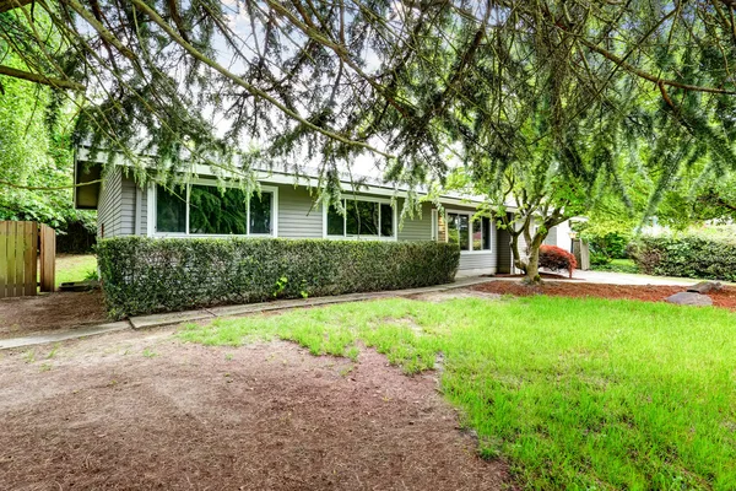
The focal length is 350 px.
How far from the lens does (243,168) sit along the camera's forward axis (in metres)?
3.15

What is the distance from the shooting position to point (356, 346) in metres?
4.38

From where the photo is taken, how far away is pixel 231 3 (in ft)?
9.36

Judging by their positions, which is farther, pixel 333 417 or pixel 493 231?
pixel 493 231

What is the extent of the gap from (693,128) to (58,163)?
2206 cm

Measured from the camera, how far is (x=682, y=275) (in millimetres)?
15336

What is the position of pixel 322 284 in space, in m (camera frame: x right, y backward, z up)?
(-1.03, -7.94, -0.86)

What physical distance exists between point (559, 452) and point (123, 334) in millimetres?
5338

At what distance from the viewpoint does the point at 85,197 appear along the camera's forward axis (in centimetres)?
1205

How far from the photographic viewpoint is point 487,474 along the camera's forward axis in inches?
80.0

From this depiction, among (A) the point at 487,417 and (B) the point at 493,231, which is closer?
(A) the point at 487,417

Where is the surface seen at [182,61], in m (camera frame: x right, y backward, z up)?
(-1.65, -3.15, 1.63)

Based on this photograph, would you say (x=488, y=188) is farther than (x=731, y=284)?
No

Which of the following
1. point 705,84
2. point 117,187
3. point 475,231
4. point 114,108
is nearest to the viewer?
point 705,84

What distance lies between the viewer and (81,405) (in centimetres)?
277

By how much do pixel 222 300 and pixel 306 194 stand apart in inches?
144

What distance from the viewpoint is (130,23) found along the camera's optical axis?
2881 millimetres

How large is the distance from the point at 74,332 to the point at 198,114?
4176 millimetres

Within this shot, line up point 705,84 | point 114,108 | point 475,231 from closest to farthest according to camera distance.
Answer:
1. point 705,84
2. point 114,108
3. point 475,231

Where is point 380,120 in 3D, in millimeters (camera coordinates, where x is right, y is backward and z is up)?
(115, -3156, 1108)

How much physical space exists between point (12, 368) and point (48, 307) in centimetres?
476

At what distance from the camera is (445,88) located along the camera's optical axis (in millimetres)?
2803

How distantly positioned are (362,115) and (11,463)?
3353 mm
